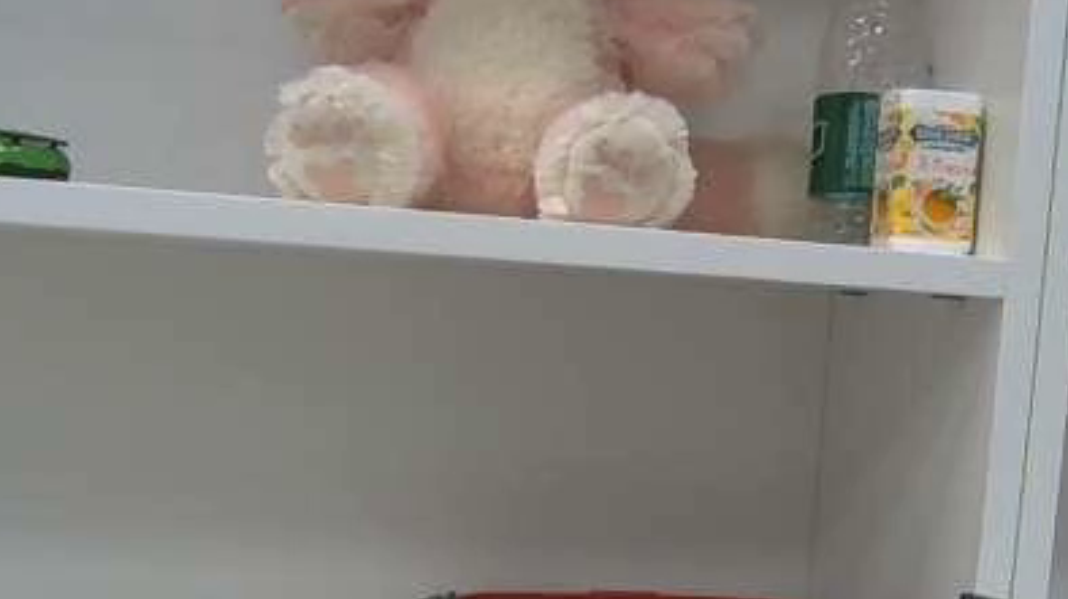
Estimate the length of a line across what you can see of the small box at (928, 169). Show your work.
True span ≈ 4.8 cm
Edge pixels: (876, 166), (976, 173)
Apparent span = √((976 - 876)² + (173 - 166)²) = 100 px
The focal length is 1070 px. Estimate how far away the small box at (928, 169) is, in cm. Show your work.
Distance = focal length · true span / apparent span = 1070 · 4.8 / 100 = 51.4 cm
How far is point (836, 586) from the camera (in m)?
0.69
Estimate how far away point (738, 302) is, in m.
0.71
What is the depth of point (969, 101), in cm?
51.2
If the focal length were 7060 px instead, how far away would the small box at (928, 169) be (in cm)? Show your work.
Distance = focal length · true span / apparent span = 7060 · 4.8 / 100 = 338.9 cm
